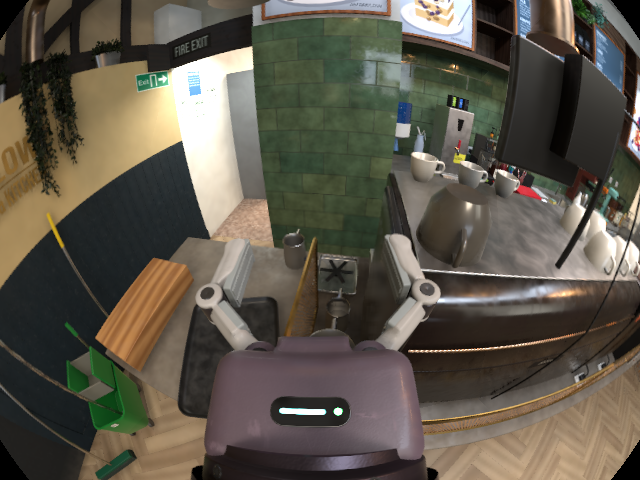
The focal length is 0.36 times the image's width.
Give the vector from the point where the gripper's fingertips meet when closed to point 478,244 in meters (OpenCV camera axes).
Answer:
(0.198, 0.002, 0.115)

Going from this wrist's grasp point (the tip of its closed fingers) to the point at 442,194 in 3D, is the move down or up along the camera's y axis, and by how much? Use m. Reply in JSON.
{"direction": "up", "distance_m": 0.061}

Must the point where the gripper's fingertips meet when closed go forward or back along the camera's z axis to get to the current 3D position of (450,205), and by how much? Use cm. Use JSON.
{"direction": "forward", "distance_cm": 11.8}

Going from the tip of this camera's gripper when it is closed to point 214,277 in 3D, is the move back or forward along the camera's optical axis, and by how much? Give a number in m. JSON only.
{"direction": "back", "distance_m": 0.025}

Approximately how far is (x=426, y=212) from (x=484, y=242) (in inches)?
3.51

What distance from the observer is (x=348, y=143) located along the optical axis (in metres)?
1.22

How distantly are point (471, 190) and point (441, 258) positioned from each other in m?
0.10

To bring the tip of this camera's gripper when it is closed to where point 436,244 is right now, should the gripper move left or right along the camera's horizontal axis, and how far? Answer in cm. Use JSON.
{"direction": "right", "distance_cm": 14.8}

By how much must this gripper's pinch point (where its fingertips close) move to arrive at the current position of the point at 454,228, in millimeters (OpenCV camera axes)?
(160, -17, 115)

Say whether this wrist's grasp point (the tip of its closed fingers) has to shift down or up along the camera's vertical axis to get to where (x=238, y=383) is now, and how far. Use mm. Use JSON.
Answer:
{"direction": "down", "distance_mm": 33}

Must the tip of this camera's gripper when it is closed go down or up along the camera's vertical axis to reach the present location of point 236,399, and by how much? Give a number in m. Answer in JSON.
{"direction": "down", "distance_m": 0.036}

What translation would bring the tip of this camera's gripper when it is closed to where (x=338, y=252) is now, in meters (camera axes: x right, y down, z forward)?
(0.144, 0.093, 1.628)

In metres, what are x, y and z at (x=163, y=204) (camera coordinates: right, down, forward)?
(-1.376, -0.312, 1.655)

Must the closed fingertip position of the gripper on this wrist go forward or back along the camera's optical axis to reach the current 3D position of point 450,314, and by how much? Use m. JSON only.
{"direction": "forward", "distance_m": 0.104}

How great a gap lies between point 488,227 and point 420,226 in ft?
0.31

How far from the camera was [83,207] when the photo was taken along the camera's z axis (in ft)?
2.84

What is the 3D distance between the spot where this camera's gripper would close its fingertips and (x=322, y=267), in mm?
739

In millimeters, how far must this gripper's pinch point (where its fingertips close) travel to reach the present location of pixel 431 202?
213

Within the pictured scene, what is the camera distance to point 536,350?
0.22 m

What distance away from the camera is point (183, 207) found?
1936 mm
